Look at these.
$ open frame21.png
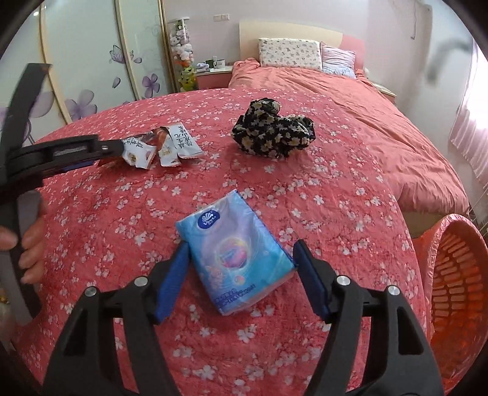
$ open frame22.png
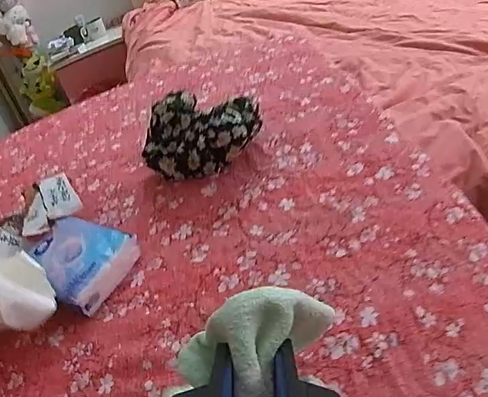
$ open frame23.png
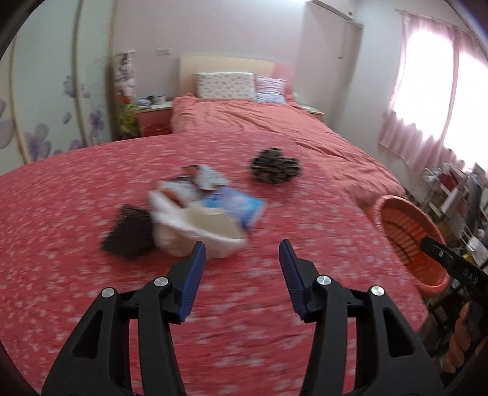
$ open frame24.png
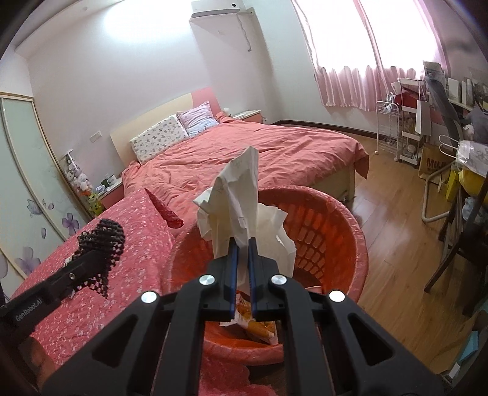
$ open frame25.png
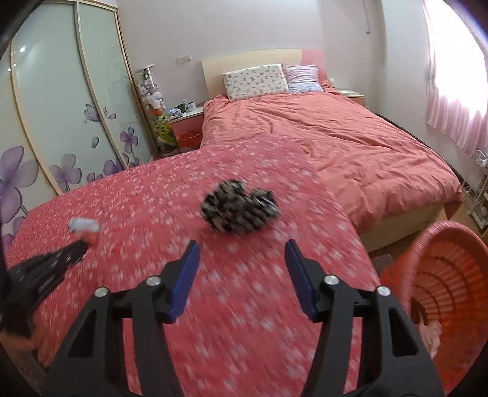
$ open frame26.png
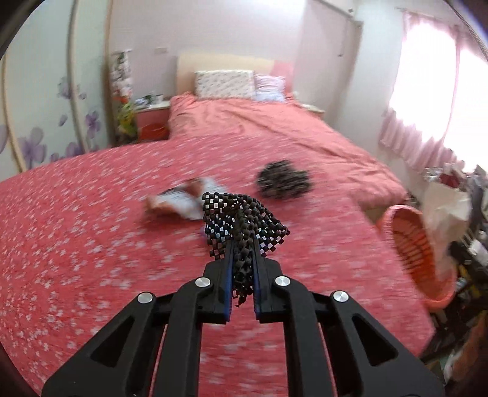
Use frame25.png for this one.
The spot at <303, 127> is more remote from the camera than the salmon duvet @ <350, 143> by 0.225 m.
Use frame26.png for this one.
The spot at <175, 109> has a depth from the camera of 1.540 m.
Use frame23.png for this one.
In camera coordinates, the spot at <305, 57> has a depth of 2.001 m.
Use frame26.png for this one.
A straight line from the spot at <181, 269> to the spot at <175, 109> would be 1.732 m long.
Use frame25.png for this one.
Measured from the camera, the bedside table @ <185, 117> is 1.777 m away.
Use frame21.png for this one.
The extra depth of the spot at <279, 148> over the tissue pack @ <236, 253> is 0.058 m.
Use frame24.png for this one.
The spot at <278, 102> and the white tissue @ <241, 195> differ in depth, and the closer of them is the white tissue @ <241, 195>.
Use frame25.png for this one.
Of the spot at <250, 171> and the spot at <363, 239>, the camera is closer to the spot at <250, 171>.
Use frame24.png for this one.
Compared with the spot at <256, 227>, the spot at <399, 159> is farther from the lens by 1.170 m.
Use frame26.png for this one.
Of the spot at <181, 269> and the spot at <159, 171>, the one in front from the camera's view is the spot at <181, 269>.
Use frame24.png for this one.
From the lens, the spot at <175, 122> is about 2.025 m away.
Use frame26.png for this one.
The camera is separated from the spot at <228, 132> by 1.140 m.
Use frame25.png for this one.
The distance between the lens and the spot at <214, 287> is 0.169 m.
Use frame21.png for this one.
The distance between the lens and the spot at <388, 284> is 0.100 m.
